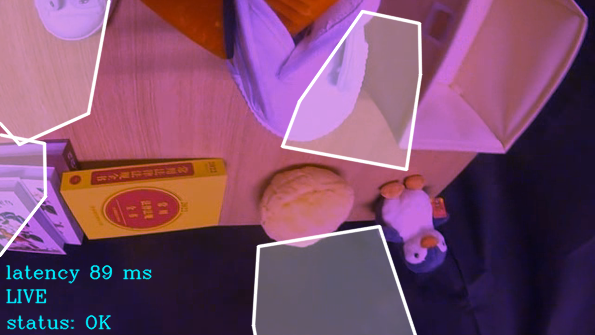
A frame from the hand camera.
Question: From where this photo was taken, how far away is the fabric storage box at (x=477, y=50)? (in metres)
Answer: That's 0.352 meters.

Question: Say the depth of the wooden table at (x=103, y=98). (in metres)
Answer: Estimated at 0.327 meters.

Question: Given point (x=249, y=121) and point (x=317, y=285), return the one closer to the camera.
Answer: Closer: point (x=249, y=121)

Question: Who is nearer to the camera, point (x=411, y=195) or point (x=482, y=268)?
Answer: Point (x=411, y=195) sits closer.

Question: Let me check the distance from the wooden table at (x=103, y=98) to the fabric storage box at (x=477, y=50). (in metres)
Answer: Roughly 0.516 meters in a straight line.

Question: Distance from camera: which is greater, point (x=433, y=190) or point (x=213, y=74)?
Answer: I think point (x=433, y=190).

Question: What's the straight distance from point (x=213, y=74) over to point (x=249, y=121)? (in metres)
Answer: I get 0.105 meters.

